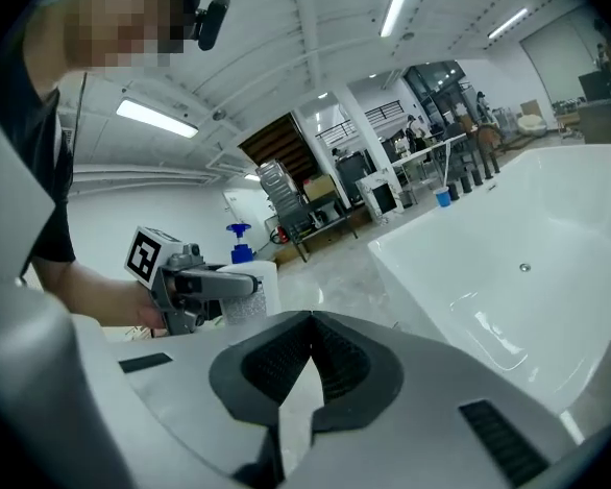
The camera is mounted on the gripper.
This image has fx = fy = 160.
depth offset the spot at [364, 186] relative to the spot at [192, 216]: -2.1 ft.
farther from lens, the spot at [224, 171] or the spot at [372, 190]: The spot at [224, 171].
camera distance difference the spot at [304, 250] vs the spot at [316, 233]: 1.7 ft.
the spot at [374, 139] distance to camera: 7.4 ft.
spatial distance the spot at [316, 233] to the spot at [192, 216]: 8.3 ft.
